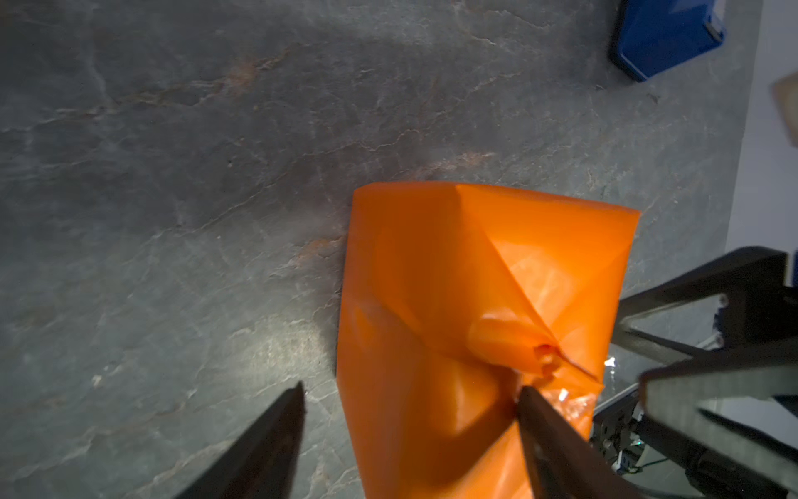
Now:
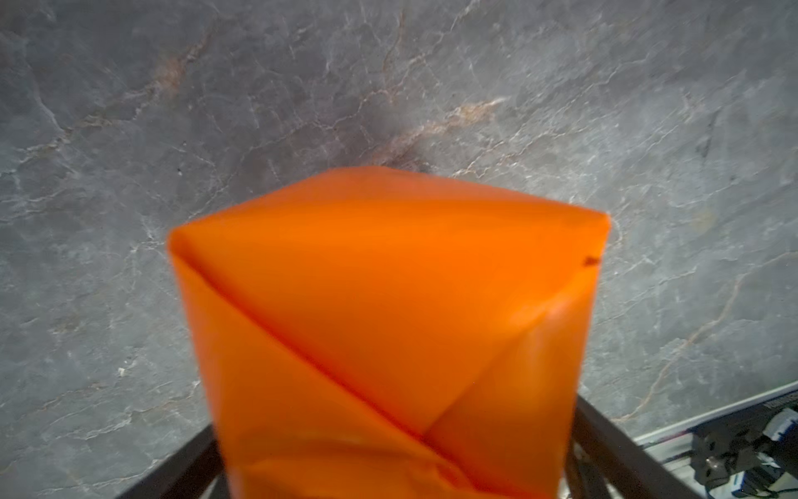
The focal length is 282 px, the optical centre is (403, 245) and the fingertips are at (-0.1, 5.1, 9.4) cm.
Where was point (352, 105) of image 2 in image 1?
[392, 136]
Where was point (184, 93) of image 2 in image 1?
[252, 94]
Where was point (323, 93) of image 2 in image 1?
[372, 122]
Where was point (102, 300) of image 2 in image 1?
[98, 290]
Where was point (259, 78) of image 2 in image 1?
[323, 98]
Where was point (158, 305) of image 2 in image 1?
[169, 299]
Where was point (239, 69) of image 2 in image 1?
[307, 87]
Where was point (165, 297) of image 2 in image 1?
[179, 290]
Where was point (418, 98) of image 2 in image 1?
[440, 141]
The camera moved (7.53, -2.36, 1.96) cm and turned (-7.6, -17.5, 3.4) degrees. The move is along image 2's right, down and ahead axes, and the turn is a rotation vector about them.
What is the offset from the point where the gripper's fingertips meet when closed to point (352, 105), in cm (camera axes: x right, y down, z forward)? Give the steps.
Match in image 1: (392, 136)
Lens distortion: small
With the camera's turn undone = (392, 136) rotated by (7.6, 17.5, -3.4) degrees = (474, 84)
Shift in x = 474 - 352 = 122 px
Pixels from centre = 474 - 403 = 71 px
Depth = (focal length * move right - pixels from centre * move ahead) / shift = (282 * 7.53 - 71 * 1.96) / 122 = (2123.46 - 139.16) / 122 = 1984.3 / 122 = 16.3 cm
Right of the camera ~ -3.0 cm
Down from the camera ~ -7.6 cm
From the fingertips = (right, down, depth) - fingertips = (-3.0, -7.6, 16.3) - (-0.1, 5.1, 9.4) = (-2.9, -12.7, 6.9) cm
Between the fingers? no
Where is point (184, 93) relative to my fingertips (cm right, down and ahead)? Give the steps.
Match in image 1: (252, 94)
Lens distortion: small
With the camera's turn undone = (252, 94) rotated by (7.6, 17.5, -3.4) degrees = (334, 70)
Shift in x = 334 - 184 = 150 px
Pixels from centre = 334 - 403 = -69 px
Depth = (focal length * move right - pixels from centre * move ahead) / shift = (282 * 7.53 - (-69) * 1.96) / 150 = (2123.46 - (-135.24)) / 150 = 2258.7 / 150 = 15.1 cm
Right of the camera ~ -11.8 cm
Down from the camera ~ -7.7 cm
From the fingertips = (right, down, depth) - fingertips = (-11.8, -7.7, 15.1) - (-0.1, 5.1, 9.4) = (-11.7, -12.8, 5.7) cm
Between the fingers? no
